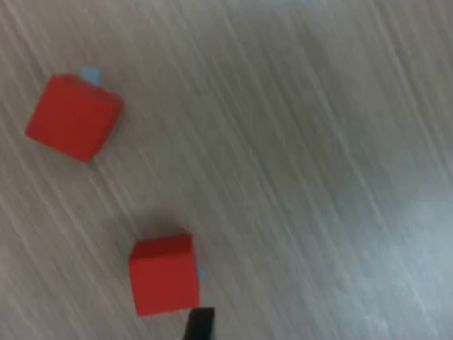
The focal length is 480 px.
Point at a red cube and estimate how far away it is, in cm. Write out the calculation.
Position in the image: (163, 272)
Endpoints: (158, 239), (169, 311)
Apparent size = sqrt((169 - 158)^2 + (311 - 239)^2) = 73 px
True size ≈ 3.2 cm
Distance = focal length * true size / apparent size = 480 * 3.2 / 73 = 21.0 cm
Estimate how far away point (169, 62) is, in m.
0.212
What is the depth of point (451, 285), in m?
0.241
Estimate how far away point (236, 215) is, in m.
0.225
